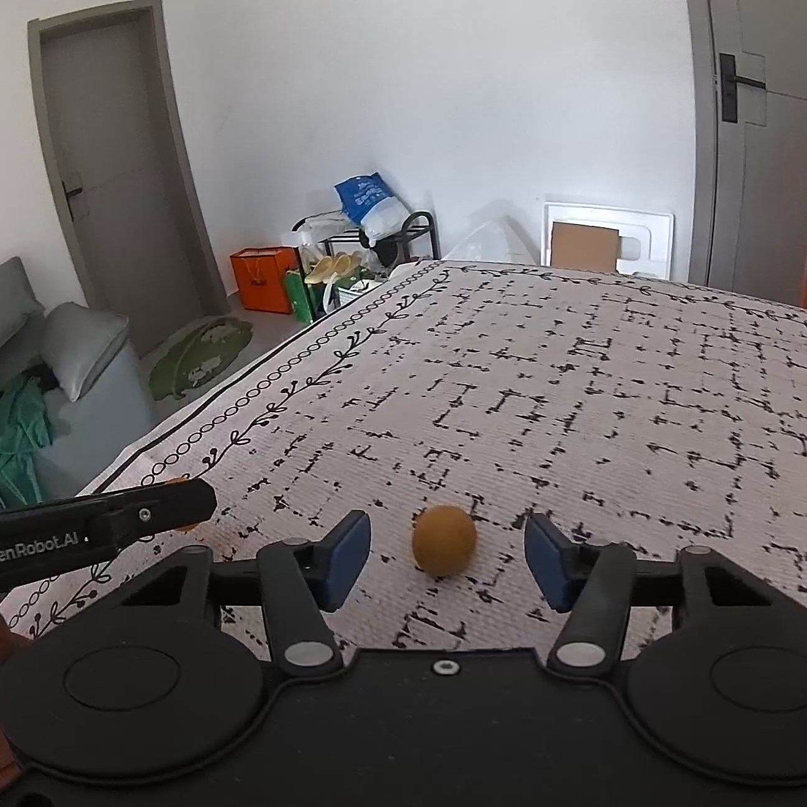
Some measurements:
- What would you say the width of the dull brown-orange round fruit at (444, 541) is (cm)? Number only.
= 2.5
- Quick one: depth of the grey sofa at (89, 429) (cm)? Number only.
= 117.9
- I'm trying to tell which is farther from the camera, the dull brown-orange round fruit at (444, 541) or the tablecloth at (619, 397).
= tablecloth
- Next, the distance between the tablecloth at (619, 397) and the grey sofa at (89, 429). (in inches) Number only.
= 61.5
